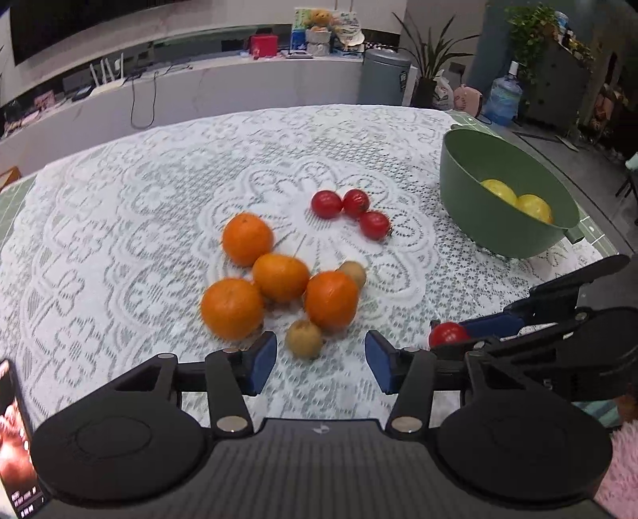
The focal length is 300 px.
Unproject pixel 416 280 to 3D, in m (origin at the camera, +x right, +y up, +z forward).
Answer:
(0.090, -0.013, 0.271)

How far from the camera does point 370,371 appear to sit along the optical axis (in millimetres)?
210

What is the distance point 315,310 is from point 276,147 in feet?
0.948

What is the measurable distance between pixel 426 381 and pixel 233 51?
1895 millimetres

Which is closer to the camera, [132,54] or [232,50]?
[132,54]

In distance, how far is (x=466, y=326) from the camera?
0.656ft

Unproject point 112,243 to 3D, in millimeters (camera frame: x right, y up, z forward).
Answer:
(-227, 26, 266)

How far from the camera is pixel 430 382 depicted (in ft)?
0.263

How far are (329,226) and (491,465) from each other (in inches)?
10.87

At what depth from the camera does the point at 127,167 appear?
14.23 inches

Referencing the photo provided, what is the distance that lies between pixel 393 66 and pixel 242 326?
1.532 metres

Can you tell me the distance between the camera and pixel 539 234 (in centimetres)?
23.6

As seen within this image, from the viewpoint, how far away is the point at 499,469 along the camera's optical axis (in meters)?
0.040

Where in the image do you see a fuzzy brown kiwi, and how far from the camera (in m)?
(304, 338), 0.202 m

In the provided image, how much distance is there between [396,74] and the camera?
125.9cm

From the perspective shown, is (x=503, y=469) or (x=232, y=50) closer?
(x=503, y=469)

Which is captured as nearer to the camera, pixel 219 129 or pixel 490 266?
pixel 490 266

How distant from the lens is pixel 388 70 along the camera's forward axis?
1.248m
